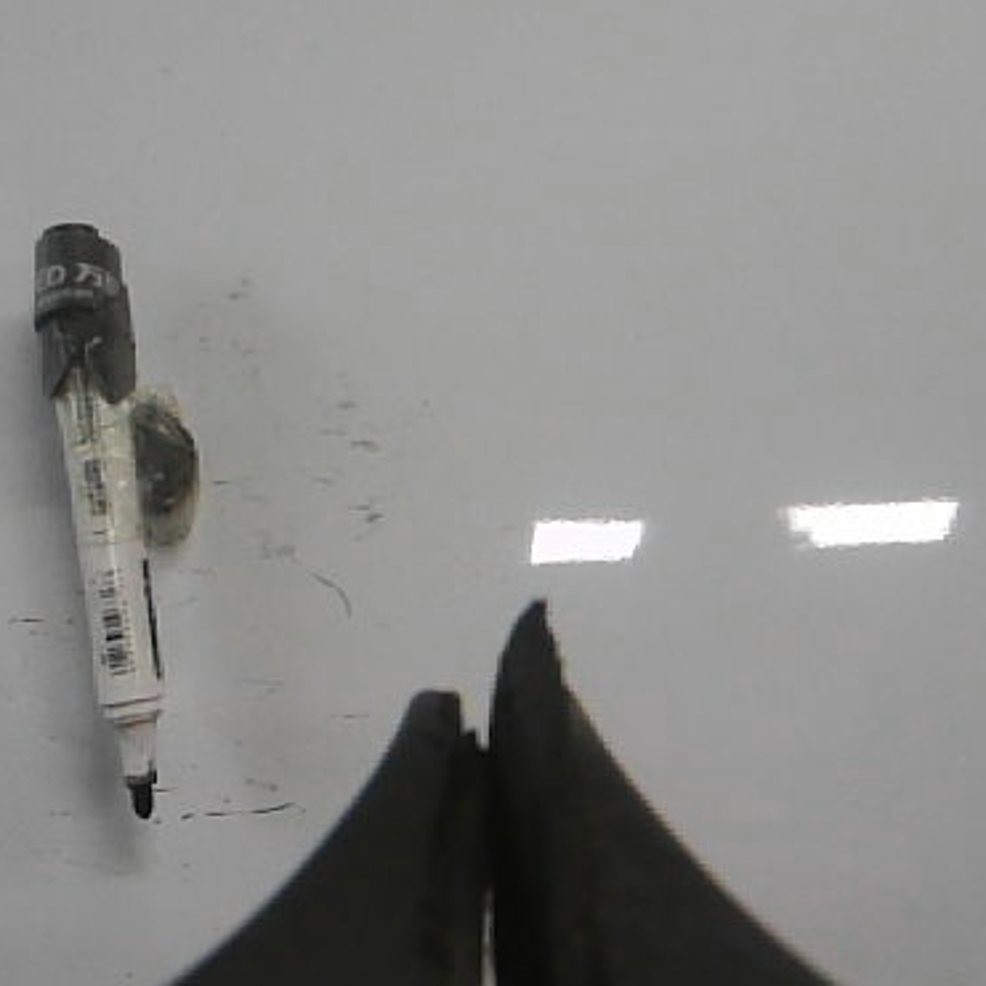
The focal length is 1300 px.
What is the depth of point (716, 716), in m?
0.326
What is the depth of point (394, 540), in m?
0.328
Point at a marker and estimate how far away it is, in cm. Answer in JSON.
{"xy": [81, 293], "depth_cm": 30.0}
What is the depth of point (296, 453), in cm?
32.9
